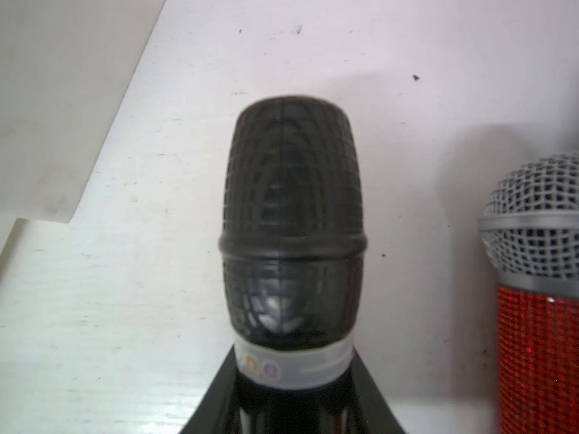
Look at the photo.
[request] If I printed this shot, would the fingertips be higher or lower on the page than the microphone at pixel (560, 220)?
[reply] lower
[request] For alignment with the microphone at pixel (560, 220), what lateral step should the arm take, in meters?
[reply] 0.083 to the right
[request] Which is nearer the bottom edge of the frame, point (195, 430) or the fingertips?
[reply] point (195, 430)
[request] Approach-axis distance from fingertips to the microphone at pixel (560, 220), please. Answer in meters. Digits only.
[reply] 0.005
